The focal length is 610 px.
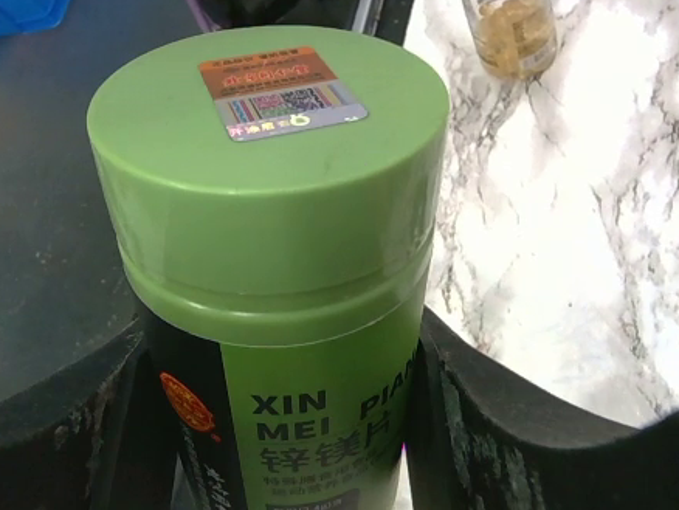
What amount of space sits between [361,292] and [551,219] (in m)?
0.307

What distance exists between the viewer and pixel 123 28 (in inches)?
23.42

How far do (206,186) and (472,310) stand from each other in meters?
0.308

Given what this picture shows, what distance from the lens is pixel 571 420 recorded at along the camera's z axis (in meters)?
0.076

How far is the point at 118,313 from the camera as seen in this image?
45.6 cm

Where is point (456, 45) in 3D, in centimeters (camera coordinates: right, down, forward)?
(8.4, -15.0, 43.3)

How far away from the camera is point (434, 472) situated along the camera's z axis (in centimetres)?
10.5

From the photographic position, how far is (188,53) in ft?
0.298

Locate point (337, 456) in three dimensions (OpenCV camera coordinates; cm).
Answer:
(0.0, 3.3, 10.2)

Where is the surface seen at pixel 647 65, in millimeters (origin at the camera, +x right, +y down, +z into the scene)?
(188, -116, 372)

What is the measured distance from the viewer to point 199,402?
9.3 centimetres

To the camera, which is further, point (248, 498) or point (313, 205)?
point (248, 498)

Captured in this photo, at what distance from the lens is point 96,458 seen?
0.084 m

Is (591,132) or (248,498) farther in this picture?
(591,132)

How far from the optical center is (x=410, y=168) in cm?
7.1

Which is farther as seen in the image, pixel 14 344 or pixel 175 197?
pixel 14 344

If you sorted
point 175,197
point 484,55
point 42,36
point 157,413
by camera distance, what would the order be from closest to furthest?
point 175,197 → point 157,413 → point 484,55 → point 42,36

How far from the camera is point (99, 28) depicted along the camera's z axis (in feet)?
2.004

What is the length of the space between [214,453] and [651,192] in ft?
1.042

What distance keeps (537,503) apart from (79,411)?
58 mm

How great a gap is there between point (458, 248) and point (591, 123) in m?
0.112

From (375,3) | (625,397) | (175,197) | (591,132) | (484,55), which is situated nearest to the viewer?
(175,197)

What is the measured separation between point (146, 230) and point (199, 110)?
17 mm
